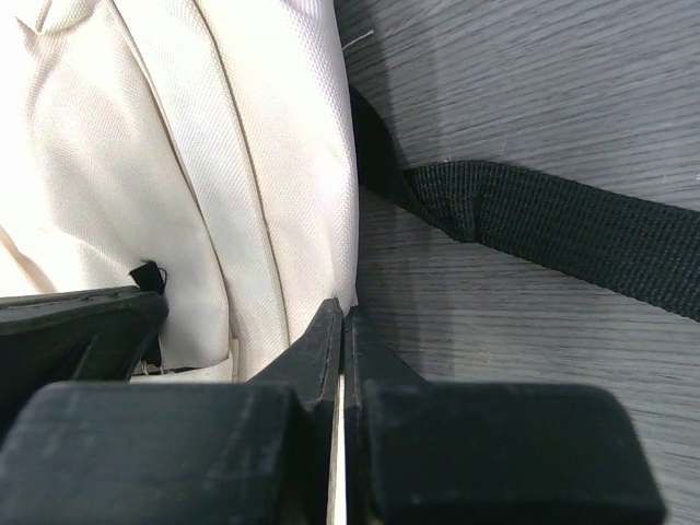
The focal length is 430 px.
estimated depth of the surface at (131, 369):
0.167 metres.
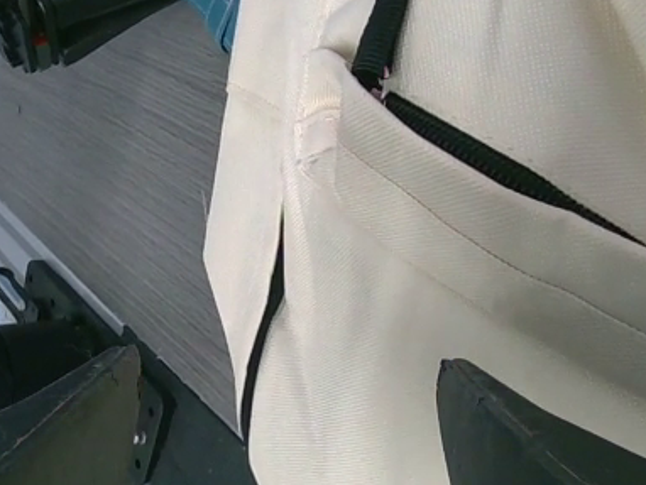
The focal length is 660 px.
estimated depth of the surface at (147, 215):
0.405 metres.
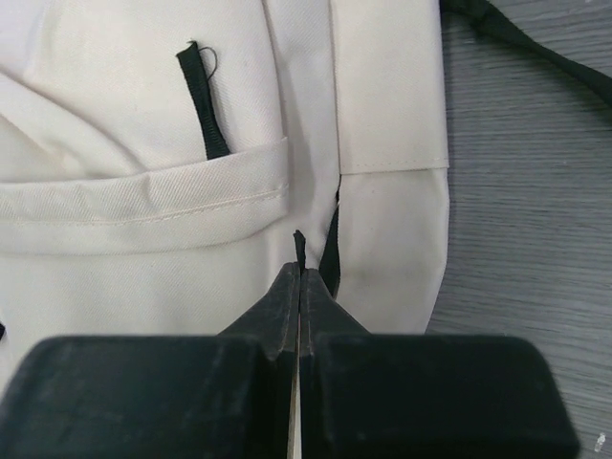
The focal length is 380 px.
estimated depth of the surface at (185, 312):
0.200 metres.
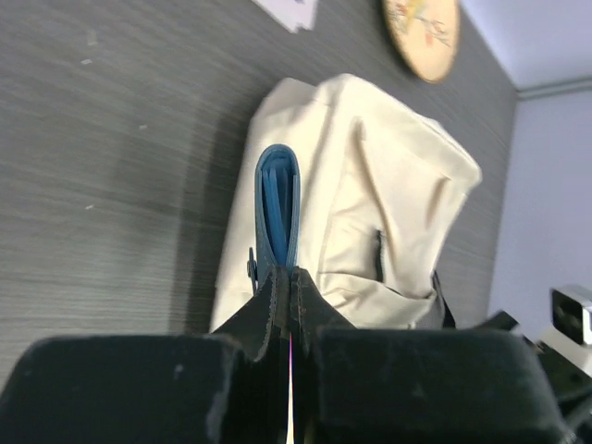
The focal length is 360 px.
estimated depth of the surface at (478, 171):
0.475 metres.
